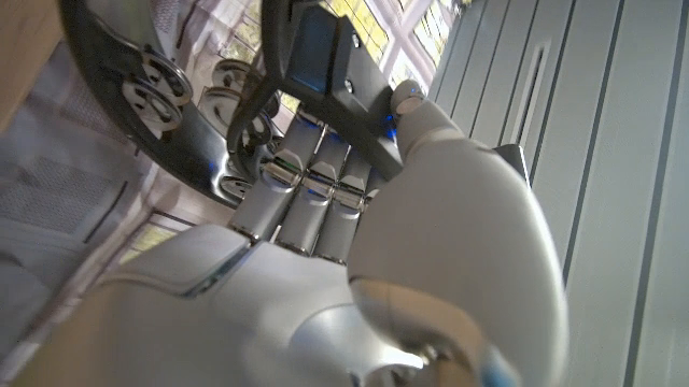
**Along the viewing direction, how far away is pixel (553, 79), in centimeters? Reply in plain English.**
The range from the camera to pixel (553, 79) is 132 centimetres.

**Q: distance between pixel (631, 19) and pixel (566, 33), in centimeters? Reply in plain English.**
Pixel (631, 19) and pixel (566, 33) sit about 25 centimetres from each other.

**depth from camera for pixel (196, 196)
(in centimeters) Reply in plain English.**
The distance from the camera to pixel (196, 196) is 51 centimetres.

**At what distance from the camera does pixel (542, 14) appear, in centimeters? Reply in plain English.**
From the lens, pixel (542, 14) is about 151 centimetres away.

